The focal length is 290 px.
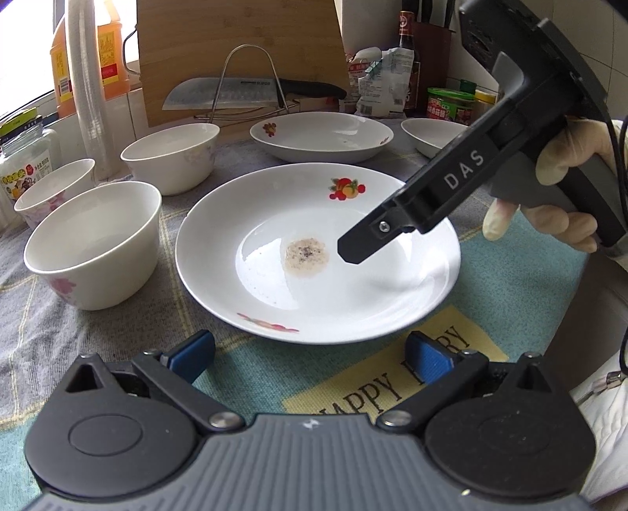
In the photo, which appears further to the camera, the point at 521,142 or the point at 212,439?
the point at 521,142

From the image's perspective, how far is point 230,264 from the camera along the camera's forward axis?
0.191m

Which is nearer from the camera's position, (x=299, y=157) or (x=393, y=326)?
(x=393, y=326)

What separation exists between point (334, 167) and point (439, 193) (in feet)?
0.518

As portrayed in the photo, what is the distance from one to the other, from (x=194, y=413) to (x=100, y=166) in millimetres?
426

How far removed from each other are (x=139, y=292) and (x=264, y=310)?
96mm

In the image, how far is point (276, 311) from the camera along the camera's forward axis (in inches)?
6.59

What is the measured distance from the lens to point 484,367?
83 mm

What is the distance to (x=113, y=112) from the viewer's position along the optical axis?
1.157ft

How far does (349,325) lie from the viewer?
0.158 m

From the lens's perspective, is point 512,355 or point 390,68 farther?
point 390,68

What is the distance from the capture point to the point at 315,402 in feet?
0.433

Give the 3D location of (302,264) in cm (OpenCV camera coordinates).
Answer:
(-0.6, 0.2, 19.9)

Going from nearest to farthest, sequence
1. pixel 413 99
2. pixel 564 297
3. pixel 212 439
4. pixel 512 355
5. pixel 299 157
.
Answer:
pixel 212 439 < pixel 512 355 < pixel 564 297 < pixel 299 157 < pixel 413 99

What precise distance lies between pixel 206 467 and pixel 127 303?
16.7cm

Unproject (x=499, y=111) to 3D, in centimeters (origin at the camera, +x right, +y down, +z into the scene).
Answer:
(8.1, -6.5, 9.7)

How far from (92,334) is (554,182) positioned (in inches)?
11.74

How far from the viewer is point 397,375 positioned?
14.2 cm

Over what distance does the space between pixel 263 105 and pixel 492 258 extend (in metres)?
0.383

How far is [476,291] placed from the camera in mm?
183

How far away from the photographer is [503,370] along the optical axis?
83 mm

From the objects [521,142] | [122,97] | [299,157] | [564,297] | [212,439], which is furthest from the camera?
[122,97]

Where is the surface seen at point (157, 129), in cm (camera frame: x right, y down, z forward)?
(-26.7, -22.9, 42.4)
